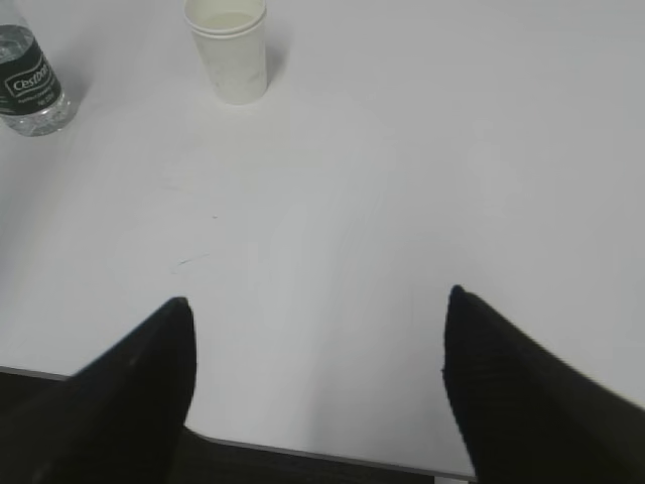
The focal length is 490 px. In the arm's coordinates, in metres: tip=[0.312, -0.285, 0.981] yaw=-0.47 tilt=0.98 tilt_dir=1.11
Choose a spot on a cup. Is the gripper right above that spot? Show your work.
Cup: pixel (230, 45)
Spot straight below the gripper: (318, 452)
Error right in the image ~ -0.073 m
Error up in the image ~ 0.309 m
Image right, in the arm's axes = (cos(yaw), sin(yaw)) = (cos(-0.47), sin(-0.47)) = (0.892, -0.453)
Image up, in the arm's axes = (-sin(yaw), cos(yaw)) = (0.453, 0.892)
Move = error right * image right + error up * image up = -0.073 * (0.892, -0.453) + 0.309 * (0.453, 0.892) = (0.075, 0.309) m
New position = tip + move = (0.312, -0.285) + (0.075, 0.309) = (0.387, 0.024) m
Length of the move = sqrt(0.075**2 + 0.309**2) = 0.318 m
Lined up (within 0.02 m)? 0.318 >= 0.02, so no
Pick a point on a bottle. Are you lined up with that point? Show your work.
Bottle: pixel (30, 85)
Spot straight below the gripper: (318, 452)
Error right in the image ~ -0.233 m
Error up in the image ~ 0.274 m
Image right, in the arm's axes = (cos(yaw), sin(yaw)) = (cos(-0.47), sin(-0.47)) = (0.892, -0.453)
Image up, in the arm's axes = (-sin(yaw), cos(yaw)) = (0.453, 0.892)
Move = error right * image right + error up * image up = -0.233 * (0.892, -0.453) + 0.274 * (0.453, 0.892) = (-0.084, 0.350) m
New position = tip + move = (0.312, -0.285) + (-0.084, 0.350) = (0.228, 0.065) m
Length of the move = sqrt((-0.084)**2 + 0.350**2) = 0.360 m
Lined up (within 0.02 m)? 0.360 >= 0.02, so no
